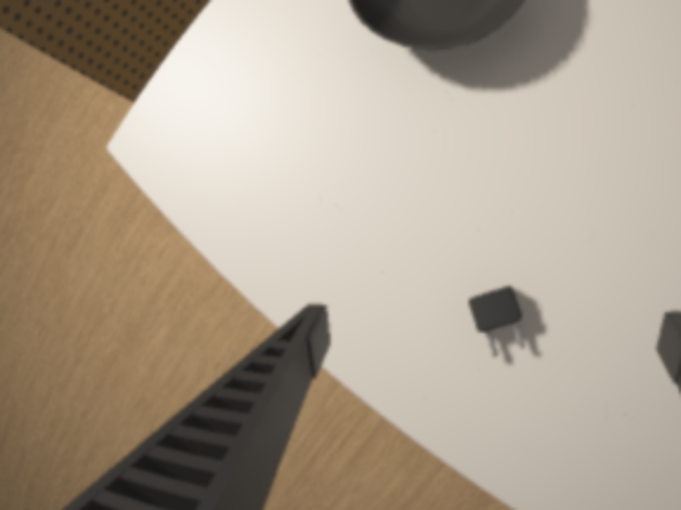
sensor-to-plug located at (497,315) distance:
0.321 meters
the surface at (634,322) depth (from camera):
0.304 meters
depth at the surface at (3,272):
1.764 meters
camera depth of the surface at (211,121):
0.430 meters
